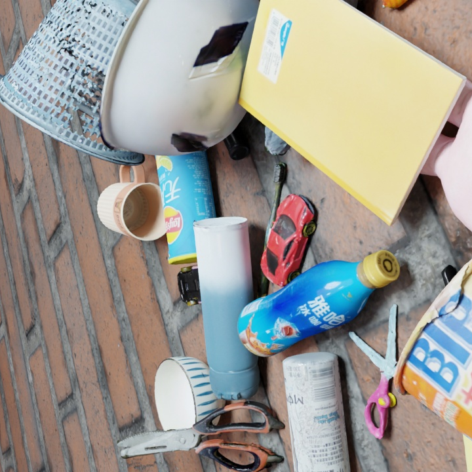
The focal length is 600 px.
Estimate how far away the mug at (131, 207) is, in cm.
90.5
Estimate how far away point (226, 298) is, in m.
0.680
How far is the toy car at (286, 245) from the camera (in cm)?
66.5
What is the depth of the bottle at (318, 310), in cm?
60.8
